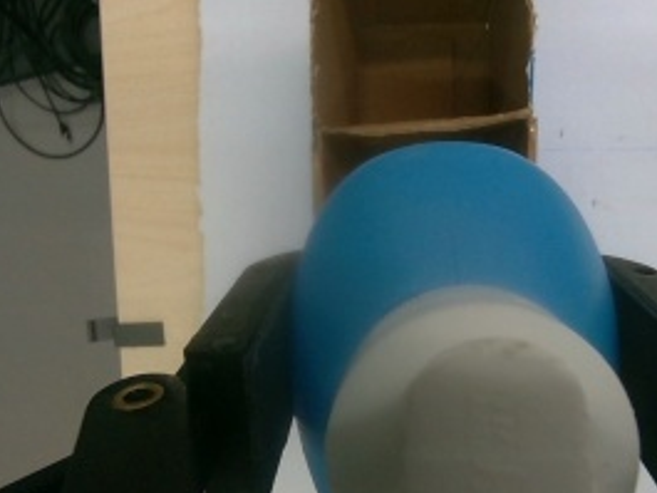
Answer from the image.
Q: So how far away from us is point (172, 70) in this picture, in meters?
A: roughly 0.471m
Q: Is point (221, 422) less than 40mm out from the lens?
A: no
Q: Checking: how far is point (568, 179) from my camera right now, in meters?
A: roughly 0.374m
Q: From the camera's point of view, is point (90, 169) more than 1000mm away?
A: yes
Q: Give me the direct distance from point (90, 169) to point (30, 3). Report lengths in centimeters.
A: roughly 40.3cm
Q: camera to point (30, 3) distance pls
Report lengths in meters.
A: roughly 1.326m
